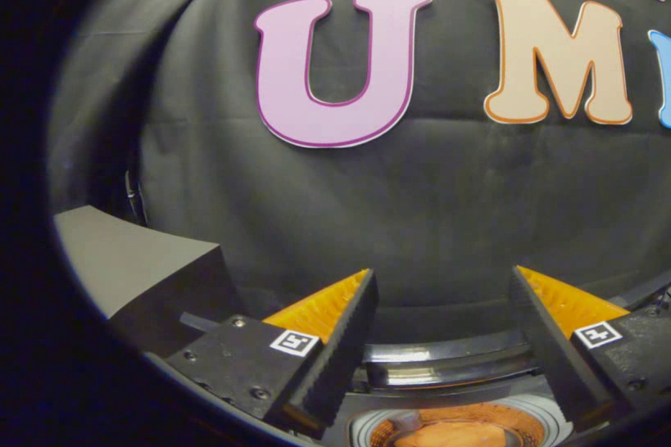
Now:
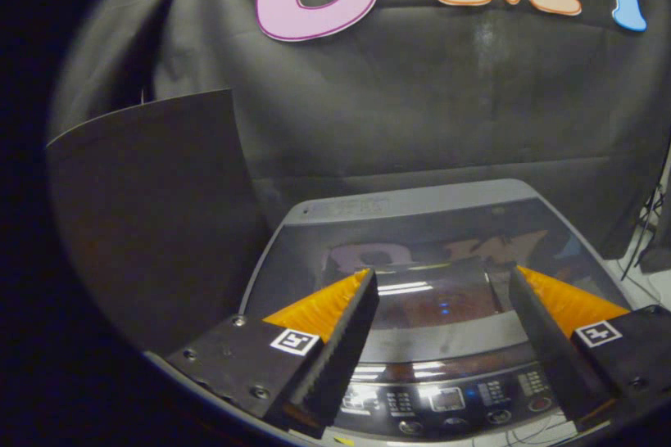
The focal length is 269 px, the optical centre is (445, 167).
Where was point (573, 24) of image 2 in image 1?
[621, 134]
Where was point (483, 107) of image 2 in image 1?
[522, 242]
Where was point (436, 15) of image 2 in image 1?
[479, 131]
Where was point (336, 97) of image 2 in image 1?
[351, 225]
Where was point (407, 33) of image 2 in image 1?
[444, 154]
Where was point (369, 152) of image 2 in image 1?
[388, 286]
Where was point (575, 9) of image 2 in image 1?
[627, 116]
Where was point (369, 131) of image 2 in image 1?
[389, 266]
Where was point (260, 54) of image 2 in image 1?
[260, 154]
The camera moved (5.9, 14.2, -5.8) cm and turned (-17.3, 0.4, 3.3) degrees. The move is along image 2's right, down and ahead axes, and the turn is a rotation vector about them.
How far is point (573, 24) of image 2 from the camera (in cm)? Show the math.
Match in image 1: (621, 134)
Lens distortion: too large to triangulate
Depth ~ 46.4 cm
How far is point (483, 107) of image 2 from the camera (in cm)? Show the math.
Match in image 1: (522, 242)
Lens distortion: too large to triangulate
Depth ~ 52.1 cm
